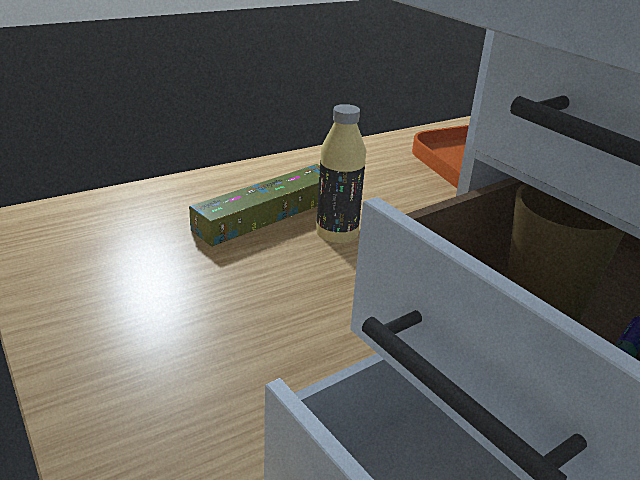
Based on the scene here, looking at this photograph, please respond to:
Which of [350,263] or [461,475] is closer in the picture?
[461,475]

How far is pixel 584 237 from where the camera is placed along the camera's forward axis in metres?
0.394

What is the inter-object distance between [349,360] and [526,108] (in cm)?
33.5

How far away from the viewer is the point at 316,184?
85.4cm

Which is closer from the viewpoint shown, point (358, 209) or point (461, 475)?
point (461, 475)

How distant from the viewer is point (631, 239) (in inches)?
22.13

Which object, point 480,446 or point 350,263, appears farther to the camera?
point 350,263

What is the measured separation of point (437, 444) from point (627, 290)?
0.641 ft

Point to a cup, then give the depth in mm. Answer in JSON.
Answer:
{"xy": [559, 250], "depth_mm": 405}

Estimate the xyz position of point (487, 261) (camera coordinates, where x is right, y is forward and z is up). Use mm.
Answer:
(132, 505, -17)

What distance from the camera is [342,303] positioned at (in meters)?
0.694

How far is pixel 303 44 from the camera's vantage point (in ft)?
15.135

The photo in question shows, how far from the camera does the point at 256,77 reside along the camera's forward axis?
392.6 cm

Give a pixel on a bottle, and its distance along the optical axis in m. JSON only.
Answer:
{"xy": [341, 177], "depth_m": 0.751}

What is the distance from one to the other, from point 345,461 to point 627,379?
0.167 metres

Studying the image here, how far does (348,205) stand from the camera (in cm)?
77.3

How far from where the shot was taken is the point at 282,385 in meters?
0.425

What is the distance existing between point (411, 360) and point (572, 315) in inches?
5.99

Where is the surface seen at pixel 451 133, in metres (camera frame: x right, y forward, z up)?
(0.221, 1.082, 0.179)
